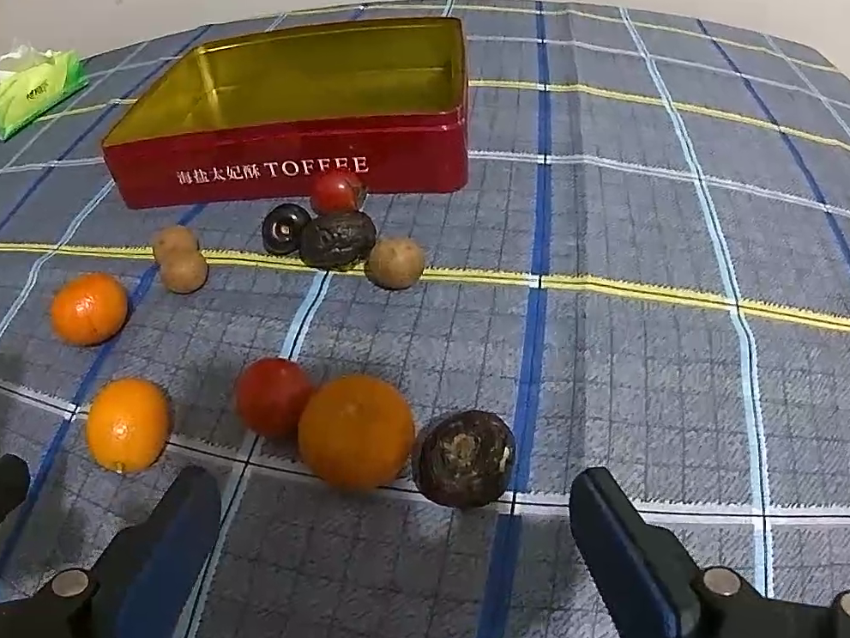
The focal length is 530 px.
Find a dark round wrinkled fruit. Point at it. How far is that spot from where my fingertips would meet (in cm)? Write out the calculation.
Where the fingertips would meet: at (398, 478), depth ≈ 12.9 cm
Dark round wrinkled fruit: at (467, 457), depth ≈ 17.4 cm
Forward = object depth − fingertip depth = 17.4 − 12.9 = 4.5 cm
Right of the fingertips ≈ 2.4 cm
Down from the fingertips ≈ 0.6 cm
Total distance = √(forward² + right² + down²) = √(4.5² + 2.4² + 0.6²) = 5.1 cm
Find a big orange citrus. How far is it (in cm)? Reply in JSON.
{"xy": [355, 429], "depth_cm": 17.6}
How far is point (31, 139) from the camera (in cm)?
46.1
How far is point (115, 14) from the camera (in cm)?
70.4
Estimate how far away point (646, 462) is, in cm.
18.5
